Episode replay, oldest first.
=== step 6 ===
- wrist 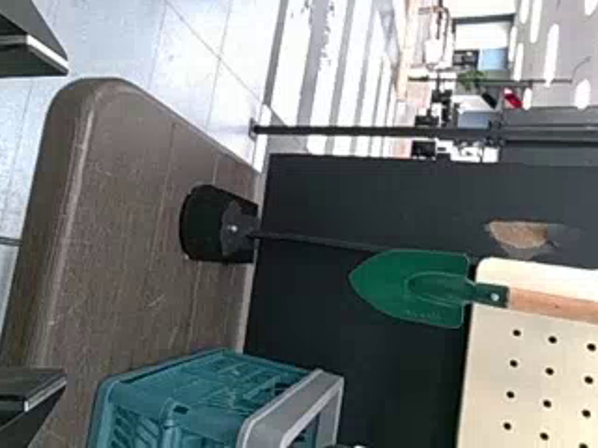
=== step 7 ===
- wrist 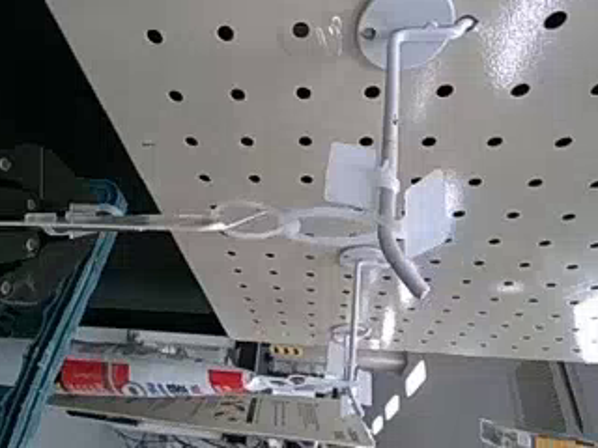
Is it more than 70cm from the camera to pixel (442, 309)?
nope
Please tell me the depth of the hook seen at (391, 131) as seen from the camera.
12.3cm
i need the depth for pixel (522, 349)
44.2cm
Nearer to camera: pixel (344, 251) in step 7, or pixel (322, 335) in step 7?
pixel (344, 251) in step 7
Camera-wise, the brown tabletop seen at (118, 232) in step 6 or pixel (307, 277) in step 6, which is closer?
the brown tabletop seen at (118, 232) in step 6
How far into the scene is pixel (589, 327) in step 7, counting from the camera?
37.7cm
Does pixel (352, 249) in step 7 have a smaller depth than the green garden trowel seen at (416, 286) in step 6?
yep
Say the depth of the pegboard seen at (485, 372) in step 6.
41.0cm
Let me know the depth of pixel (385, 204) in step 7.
11.0cm
